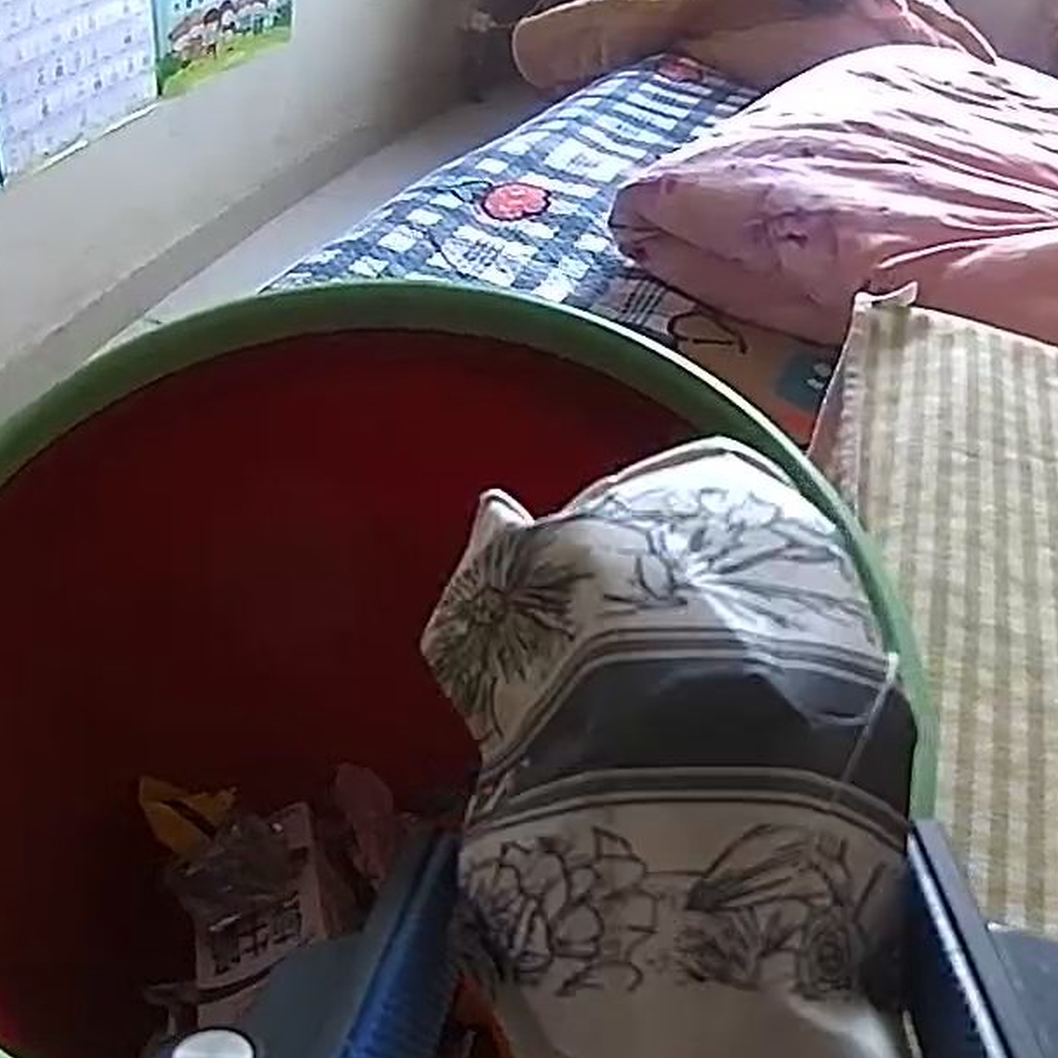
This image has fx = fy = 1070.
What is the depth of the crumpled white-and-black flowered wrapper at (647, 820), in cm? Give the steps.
True span ≈ 4.6 cm
Edge pixels: (459, 849), (910, 780)
Span in pixels = √((910 − 459)² + (849 − 780)²) = 456 px
Distance = focal length × true span ÷ span in pixels = 1070 × 4.6 ÷ 456 = 10.8 cm
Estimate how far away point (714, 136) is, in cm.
104.6
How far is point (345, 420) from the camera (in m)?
0.289
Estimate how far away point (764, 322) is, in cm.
101.1
